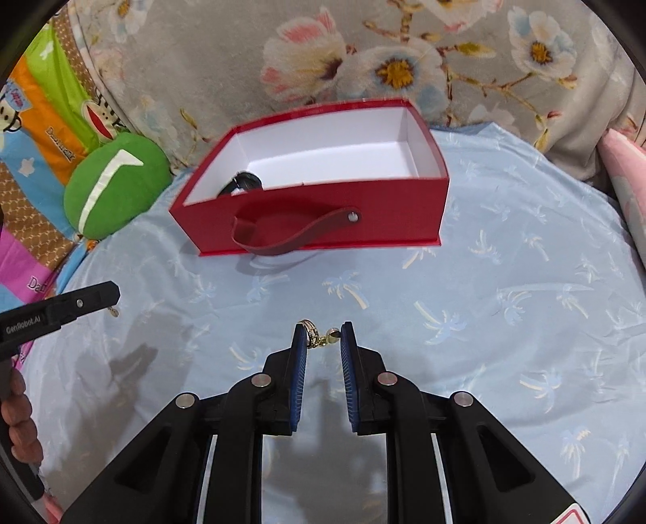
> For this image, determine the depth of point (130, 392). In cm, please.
19.0
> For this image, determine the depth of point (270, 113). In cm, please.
45.4
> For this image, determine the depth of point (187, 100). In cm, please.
41.3
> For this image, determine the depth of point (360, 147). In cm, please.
41.0
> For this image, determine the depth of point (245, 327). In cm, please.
23.6
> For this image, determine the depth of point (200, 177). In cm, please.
32.9
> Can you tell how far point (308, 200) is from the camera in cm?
24.0
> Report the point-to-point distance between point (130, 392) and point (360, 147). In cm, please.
50.5
